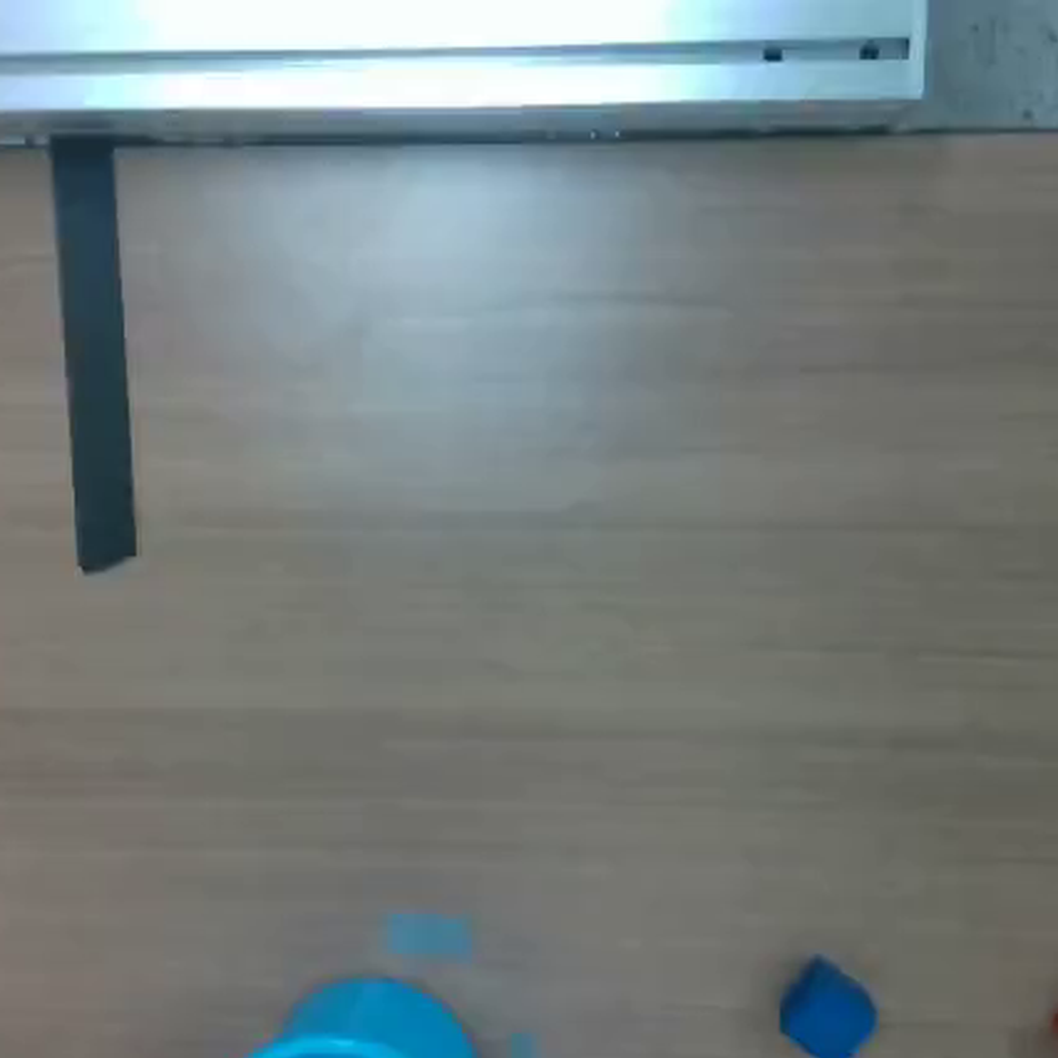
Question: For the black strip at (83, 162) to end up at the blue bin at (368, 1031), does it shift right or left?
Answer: Right.

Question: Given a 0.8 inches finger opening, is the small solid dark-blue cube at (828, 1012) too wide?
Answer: Yes.

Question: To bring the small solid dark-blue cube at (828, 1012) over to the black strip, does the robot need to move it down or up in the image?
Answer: Up.

